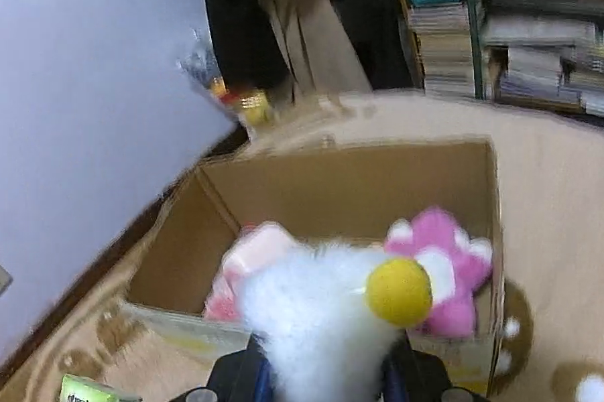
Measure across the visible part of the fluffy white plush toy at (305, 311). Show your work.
Real size ≈ 4.3 cm
Edge pixels: (247, 279), (385, 356)
Apparent size = √((385 − 247)² + (356 − 279)²) = 158 px
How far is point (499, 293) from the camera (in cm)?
18.7
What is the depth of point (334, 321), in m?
0.102
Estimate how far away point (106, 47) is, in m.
0.999
